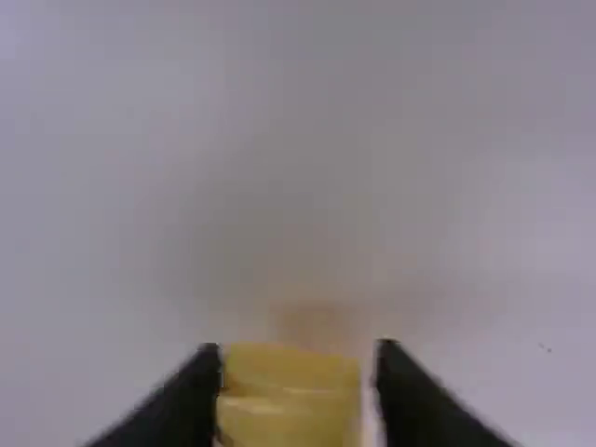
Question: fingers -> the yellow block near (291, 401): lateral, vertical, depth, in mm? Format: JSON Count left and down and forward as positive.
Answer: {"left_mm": 3, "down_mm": 9, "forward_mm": -5}

